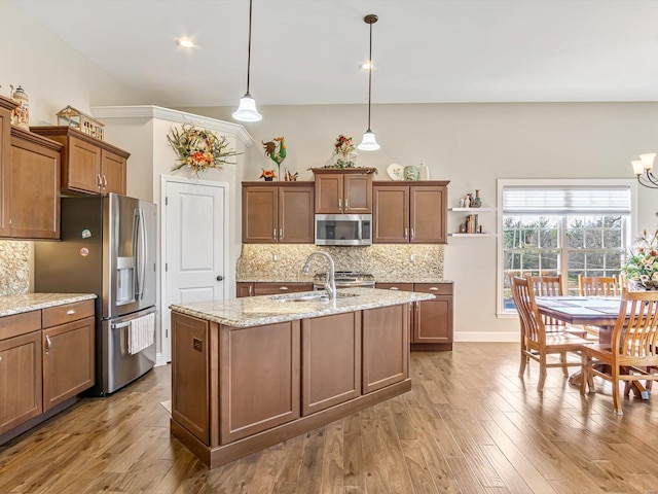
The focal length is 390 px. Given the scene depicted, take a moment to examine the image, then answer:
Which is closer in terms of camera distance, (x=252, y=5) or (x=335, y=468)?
(x=335, y=468)

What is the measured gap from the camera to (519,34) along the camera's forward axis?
152 inches

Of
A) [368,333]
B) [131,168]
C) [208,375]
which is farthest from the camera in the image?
[131,168]

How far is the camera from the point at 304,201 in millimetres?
5414

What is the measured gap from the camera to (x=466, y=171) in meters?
5.74

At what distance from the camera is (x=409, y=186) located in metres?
5.35

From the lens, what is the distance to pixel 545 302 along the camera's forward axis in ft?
13.0

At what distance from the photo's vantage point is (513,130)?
5727mm

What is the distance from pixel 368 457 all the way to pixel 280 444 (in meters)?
0.60

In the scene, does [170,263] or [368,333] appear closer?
[368,333]

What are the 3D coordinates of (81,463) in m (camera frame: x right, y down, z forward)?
(-1.53, 1.34, 2.41)

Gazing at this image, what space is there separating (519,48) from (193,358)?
14.3ft

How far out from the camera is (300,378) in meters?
2.71

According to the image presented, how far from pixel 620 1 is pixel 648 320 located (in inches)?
106

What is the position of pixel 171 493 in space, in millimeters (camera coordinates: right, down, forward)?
(-855, 1334, 2105)

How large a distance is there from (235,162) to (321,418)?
3.55 metres

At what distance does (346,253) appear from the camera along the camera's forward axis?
224 inches

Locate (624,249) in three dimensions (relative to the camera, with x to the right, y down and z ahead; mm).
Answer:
(4302, 37, 5656)

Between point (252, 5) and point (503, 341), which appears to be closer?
point (252, 5)

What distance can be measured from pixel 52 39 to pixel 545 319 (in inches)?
235

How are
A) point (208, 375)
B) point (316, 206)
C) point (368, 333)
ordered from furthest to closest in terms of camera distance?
point (316, 206), point (368, 333), point (208, 375)

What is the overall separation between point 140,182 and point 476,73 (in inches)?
165

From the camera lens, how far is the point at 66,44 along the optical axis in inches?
159
